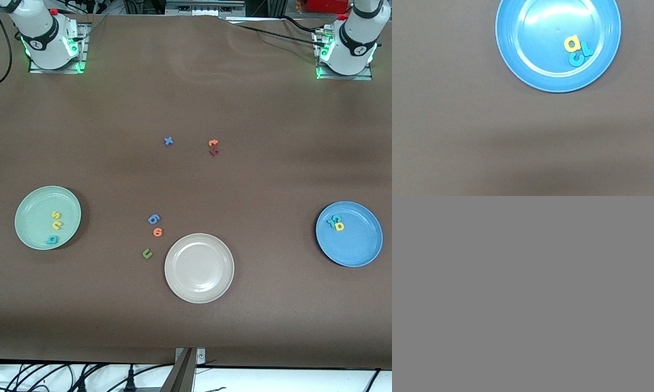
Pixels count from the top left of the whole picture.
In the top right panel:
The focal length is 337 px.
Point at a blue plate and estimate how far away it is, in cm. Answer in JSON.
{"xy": [538, 21], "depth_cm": 54.4}
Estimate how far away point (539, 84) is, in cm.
55.4
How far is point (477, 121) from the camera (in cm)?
58.3
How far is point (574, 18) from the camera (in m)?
0.54
